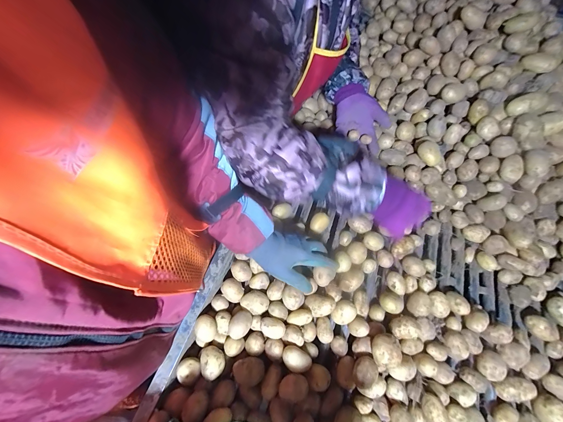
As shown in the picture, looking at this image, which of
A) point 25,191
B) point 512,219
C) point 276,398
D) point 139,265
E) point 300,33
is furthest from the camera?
point 512,219

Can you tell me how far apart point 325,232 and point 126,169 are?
1.534 ft

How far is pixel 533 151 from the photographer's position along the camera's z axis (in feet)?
1.721

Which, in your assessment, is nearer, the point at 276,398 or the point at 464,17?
the point at 276,398

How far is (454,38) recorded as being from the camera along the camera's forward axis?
0.622 m

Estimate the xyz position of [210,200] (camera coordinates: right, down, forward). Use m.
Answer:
(-0.110, -0.016, 0.387)

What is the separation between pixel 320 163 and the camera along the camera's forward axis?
1.211 ft

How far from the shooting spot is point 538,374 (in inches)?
17.47

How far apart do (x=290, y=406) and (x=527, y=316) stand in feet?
1.631

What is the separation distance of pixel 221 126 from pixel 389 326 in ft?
1.512

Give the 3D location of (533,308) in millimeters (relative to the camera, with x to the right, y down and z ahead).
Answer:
(533, 207, 521)

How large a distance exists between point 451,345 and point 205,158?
54.2 centimetres

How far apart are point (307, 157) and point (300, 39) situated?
193 millimetres

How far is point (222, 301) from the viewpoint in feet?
1.624

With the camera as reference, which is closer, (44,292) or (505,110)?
(44,292)

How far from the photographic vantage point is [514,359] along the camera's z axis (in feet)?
1.474

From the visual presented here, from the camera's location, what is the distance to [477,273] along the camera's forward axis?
55.7cm

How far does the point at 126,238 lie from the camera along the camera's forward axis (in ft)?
0.651

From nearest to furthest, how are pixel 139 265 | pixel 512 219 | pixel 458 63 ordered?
pixel 139 265 < pixel 512 219 < pixel 458 63

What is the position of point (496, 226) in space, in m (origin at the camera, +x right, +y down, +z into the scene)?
(0.477, 0.035, 0.549)

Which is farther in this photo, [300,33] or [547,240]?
[547,240]

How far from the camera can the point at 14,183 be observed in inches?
5.04

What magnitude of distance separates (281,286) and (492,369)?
0.402 m
